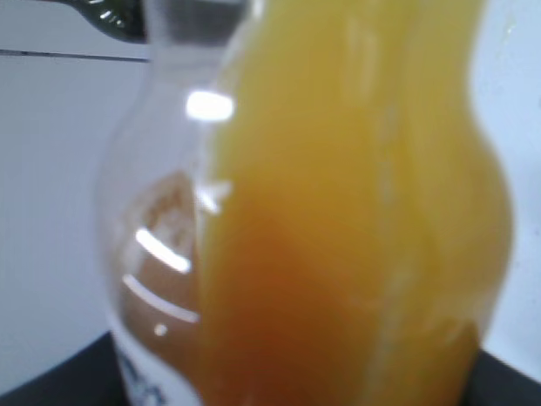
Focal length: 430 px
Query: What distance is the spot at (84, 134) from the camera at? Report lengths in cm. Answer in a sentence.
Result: Looking through the camera, the spot at (84, 134) is about 37.0 cm away.
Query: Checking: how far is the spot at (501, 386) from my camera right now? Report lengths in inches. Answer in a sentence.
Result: The spot at (501, 386) is at a depth of 2.7 in.
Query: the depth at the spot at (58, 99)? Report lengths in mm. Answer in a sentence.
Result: The camera sees the spot at (58, 99) at a depth of 366 mm.
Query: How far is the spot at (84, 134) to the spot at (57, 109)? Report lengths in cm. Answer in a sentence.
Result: Measured in 3D, the distance from the spot at (84, 134) to the spot at (57, 109) is 3.0 cm.
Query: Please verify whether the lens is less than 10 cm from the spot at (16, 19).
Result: no
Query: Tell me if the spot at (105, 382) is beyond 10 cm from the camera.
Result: no
